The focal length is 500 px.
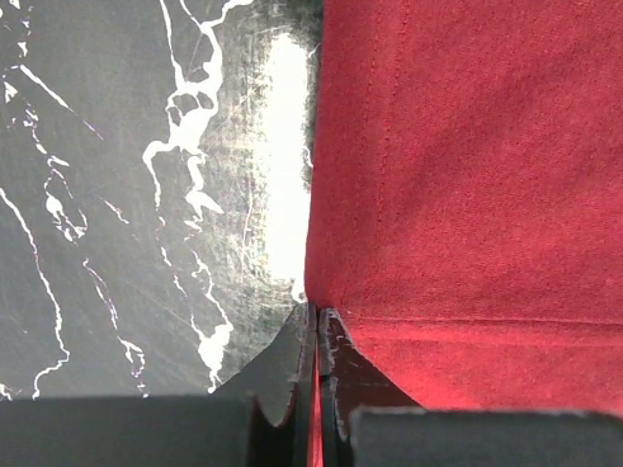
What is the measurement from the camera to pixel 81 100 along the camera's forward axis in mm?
165

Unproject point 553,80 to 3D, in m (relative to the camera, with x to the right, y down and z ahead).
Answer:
(0.071, -0.045, 0.143)

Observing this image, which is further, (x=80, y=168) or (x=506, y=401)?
(x=506, y=401)

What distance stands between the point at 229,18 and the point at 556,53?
0.10 metres

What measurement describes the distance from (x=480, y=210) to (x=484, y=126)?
0.03 metres

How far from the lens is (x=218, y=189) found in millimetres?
176

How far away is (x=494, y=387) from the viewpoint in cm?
19.7

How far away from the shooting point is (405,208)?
0.17 metres

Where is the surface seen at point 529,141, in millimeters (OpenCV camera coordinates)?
(68, -29, 152)

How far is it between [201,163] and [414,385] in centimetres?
11.9

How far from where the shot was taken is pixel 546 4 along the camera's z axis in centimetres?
13.4

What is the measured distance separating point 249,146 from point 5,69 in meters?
0.08

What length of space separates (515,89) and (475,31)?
0.02 metres

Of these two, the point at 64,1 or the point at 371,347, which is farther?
the point at 371,347

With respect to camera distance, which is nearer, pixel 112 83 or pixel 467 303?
pixel 112 83

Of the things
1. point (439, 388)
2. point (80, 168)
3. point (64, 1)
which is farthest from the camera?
point (439, 388)

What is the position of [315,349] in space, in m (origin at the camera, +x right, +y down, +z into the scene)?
(0.001, 0.025, 0.105)

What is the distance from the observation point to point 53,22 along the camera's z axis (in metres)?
0.15

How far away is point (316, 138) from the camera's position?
6.30 inches

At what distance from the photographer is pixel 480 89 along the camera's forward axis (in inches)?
5.78

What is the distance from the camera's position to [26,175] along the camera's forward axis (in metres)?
0.18

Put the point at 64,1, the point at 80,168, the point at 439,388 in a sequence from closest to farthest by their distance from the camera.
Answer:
1. the point at 64,1
2. the point at 80,168
3. the point at 439,388

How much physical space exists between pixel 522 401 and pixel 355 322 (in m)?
0.08
